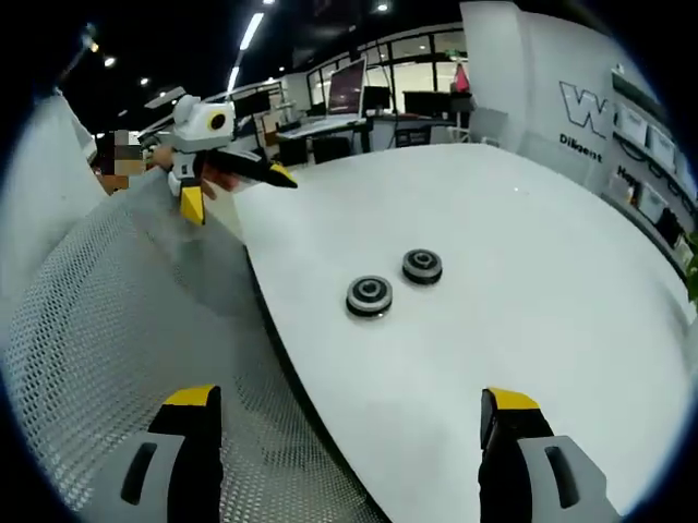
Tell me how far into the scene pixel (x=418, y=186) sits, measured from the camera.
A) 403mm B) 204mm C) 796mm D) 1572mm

A

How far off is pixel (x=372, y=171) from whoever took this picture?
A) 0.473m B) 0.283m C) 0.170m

A

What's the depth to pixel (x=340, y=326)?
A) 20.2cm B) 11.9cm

A

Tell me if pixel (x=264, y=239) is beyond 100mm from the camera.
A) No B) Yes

B

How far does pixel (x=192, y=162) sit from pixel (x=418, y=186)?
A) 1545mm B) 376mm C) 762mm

B

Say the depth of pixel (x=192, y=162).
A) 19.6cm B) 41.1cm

A

